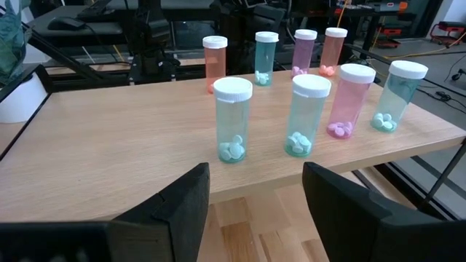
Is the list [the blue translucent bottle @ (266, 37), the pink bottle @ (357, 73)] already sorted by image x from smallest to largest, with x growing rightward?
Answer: Yes.
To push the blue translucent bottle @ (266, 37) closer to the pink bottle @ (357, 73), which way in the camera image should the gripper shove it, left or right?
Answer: Right.
